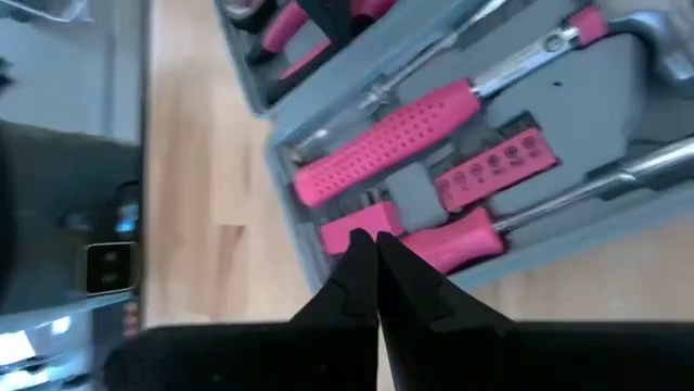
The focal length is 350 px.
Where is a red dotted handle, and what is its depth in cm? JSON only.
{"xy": [425, 121], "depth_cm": 16.9}
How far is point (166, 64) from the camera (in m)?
0.339
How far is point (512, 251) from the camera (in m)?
0.154
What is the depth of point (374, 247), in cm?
9.5
